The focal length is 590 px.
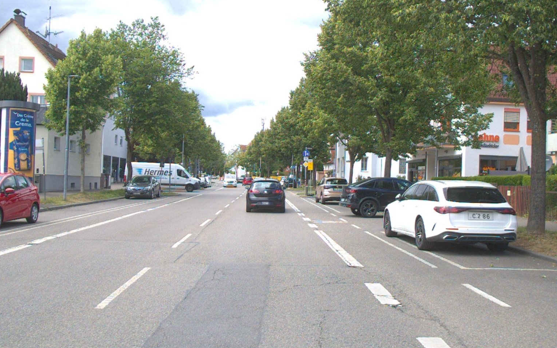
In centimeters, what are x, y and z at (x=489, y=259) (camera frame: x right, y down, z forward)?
(397, 154, 1113)

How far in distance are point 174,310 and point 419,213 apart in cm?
757

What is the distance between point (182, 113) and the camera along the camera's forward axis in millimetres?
45606

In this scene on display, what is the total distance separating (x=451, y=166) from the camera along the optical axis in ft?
157

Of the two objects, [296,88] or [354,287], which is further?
[296,88]

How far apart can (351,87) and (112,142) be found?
44.8 meters

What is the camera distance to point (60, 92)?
31870mm

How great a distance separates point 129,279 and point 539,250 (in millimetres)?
8186

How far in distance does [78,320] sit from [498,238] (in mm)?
8084

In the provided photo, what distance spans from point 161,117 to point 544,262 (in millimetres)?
33479

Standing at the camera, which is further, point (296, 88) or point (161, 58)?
point (296, 88)

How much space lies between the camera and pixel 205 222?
19288 mm

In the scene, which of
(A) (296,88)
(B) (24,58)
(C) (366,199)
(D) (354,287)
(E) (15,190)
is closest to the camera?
(D) (354,287)

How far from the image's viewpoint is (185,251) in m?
11.9

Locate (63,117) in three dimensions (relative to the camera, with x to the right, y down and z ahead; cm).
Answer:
(-1167, -294, 3163)

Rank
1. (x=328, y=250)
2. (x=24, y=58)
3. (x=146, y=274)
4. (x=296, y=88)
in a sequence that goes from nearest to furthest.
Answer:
(x=146, y=274), (x=328, y=250), (x=24, y=58), (x=296, y=88)

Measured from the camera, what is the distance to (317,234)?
15.8 meters

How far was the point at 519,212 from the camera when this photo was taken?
12.1m

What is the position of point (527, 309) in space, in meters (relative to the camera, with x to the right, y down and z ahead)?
(2.97, 1.54, 7.03)

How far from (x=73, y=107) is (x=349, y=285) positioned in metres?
26.6

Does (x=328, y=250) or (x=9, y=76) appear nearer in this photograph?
(x=328, y=250)

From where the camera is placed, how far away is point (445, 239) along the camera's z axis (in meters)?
12.1

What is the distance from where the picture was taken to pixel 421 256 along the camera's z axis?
1147cm
